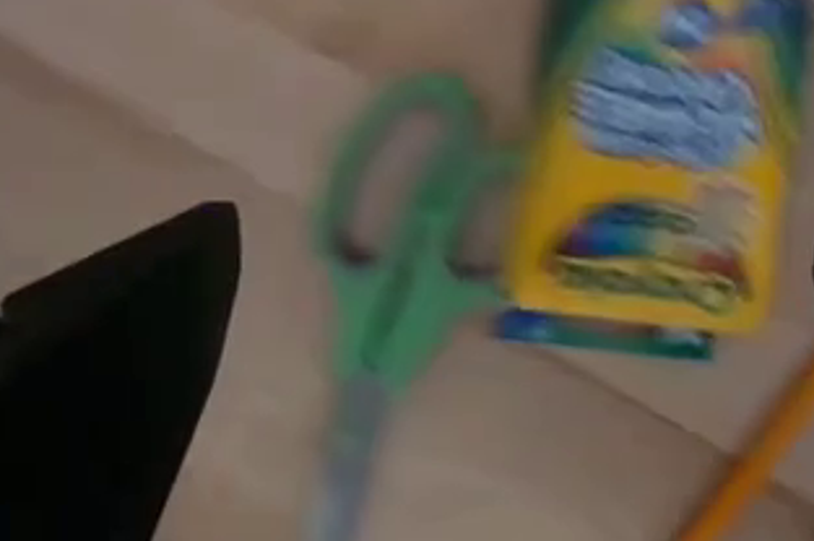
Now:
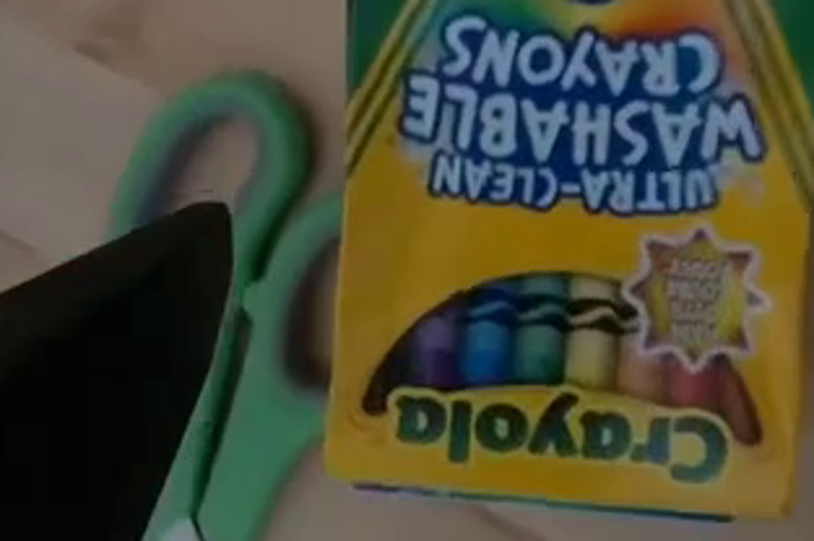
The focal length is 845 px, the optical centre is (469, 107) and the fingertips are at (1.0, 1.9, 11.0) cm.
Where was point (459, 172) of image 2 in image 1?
[601, 138]
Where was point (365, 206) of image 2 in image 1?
[549, 152]
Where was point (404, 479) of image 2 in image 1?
[560, 308]
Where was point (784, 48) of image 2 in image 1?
[777, 85]
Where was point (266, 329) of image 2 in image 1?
[440, 236]
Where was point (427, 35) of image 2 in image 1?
[592, 60]
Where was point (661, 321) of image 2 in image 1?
[703, 227]
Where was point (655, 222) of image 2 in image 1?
[705, 173]
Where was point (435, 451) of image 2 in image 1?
[577, 292]
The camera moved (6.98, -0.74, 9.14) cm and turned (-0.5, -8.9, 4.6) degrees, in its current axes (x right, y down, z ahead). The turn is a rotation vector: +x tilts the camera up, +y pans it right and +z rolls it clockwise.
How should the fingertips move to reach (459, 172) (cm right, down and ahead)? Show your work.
Match in image 1: (601, 138)
Lens distortion: small
Corrected for the turn = (601, 138) rotated by (0.5, 8.9, -4.6) degrees = (742, 115)
Shift in x = 742 − 459 = 283 px
Pixels from centre = 742 − 469 = 273 px
Depth = (focal length × move right − pixels from centre × move ahead) / shift = (845 × 6.98 − 273 × 9.14) / 283 = (5898.1 − 2495.22) / 283 = 3402.88 / 283 = 12.0 cm
Right of the camera = (x − centre x) × depth / focal length = (459 − 469) × 12.0 / 845 = -0.1 cm
Down from the camera = (y − centre y) × depth / focal length = (172 − 107) × 12.0 / 845 = 0.9 cm
Offset = (right, down, depth) − fingertips = (-0.1, 0.9, 12.0) − (1.0, 1.9, 11.0) = (-1.1, -1.0, 1.0) cm
Would the fingertips close on that exact spot? maybe
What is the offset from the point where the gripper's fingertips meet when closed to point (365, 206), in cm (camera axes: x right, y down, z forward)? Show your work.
Match in image 1: (549, 152)
Lens distortion: small
Corrected for the turn = (549, 152) rotated by (0.5, 8.9, -4.6) degrees = (688, 134)
Shift in x = 688 − 365 = 323 px
Pixels from centre = 688 − 469 = 219 px
Depth = (focal length × move right − pixels from centre × move ahead) / shift = (845 × 6.98 − 219 × 9.14) / 323 = (5898.1 − 2001.66) / 323 = 3896.44 / 323 = 12.1 cm
Right of the camera = (x − centre x) × depth / focal length = (365 − 469) × 12.1 / 845 = -1.5 cm
Down from the camera = (y − centre y) × depth / focal length = (206 − 107) × 12.1 / 845 = 1.4 cm
Offset = (right, down, depth) − fingertips = (-1.5, 1.4, 12.1) − (1.0, 1.9, 11.0) = (-2.5, -0.5, 1.1) cm
Would the fingertips close on that exact spot? maybe
